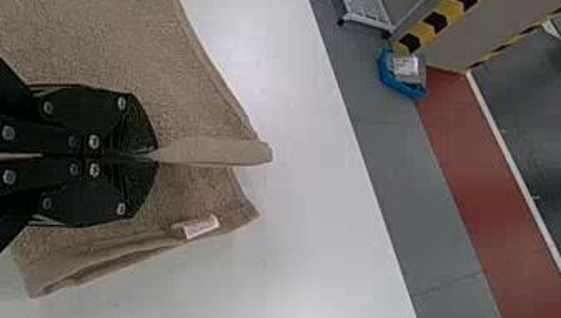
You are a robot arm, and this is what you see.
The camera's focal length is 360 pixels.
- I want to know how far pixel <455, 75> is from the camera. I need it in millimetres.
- 2667 millimetres from the camera.
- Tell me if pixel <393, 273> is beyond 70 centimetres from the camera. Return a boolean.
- False
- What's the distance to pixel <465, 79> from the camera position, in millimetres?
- Roughly 2746 millimetres from the viewpoint.
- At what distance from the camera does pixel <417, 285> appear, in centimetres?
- It's 155.0 centimetres away.
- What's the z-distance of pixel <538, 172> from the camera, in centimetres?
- That's 272.5 centimetres.
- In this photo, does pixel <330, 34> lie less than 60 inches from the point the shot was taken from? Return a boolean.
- False
